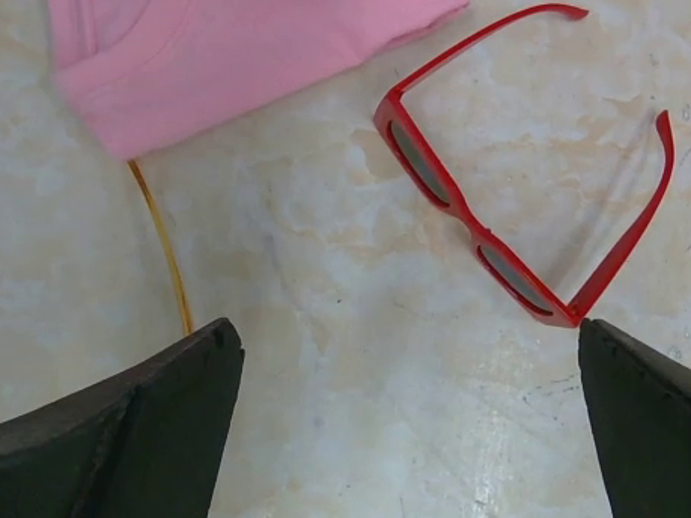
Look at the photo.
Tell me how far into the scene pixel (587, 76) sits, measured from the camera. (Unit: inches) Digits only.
13.0
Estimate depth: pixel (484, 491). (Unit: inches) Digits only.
11.8
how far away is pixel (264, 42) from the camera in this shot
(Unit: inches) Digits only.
11.2
